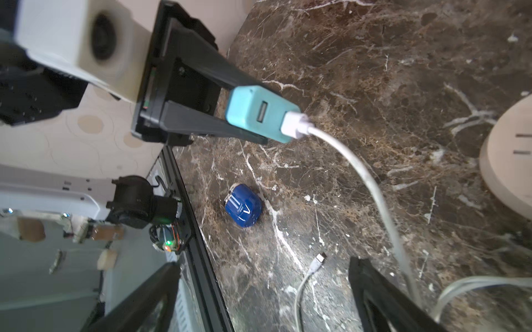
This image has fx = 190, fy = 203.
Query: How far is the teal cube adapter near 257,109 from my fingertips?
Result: 8.4 centimeters
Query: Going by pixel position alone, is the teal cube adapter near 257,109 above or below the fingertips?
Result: above
